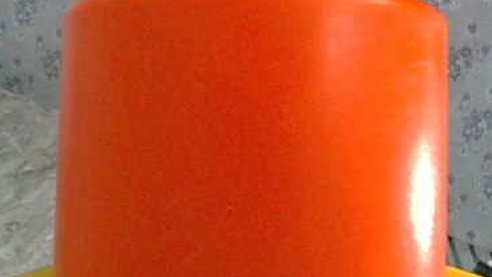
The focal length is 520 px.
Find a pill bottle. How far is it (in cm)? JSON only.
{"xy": [246, 212], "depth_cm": 5.1}
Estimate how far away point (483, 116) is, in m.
0.658
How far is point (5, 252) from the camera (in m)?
0.452
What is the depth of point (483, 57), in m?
0.637
